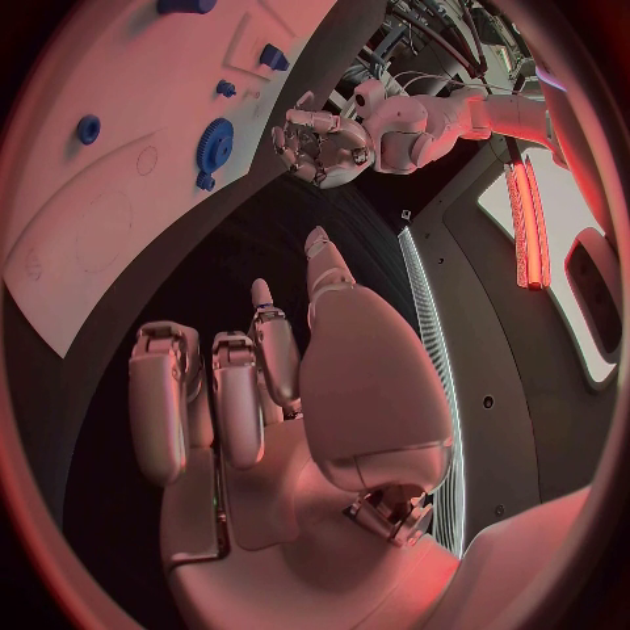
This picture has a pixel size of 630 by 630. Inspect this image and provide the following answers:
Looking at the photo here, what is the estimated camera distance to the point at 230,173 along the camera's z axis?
253 millimetres

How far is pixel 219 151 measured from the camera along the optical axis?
0.16m

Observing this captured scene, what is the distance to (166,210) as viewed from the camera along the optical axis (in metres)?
0.15

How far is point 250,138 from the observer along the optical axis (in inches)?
9.27
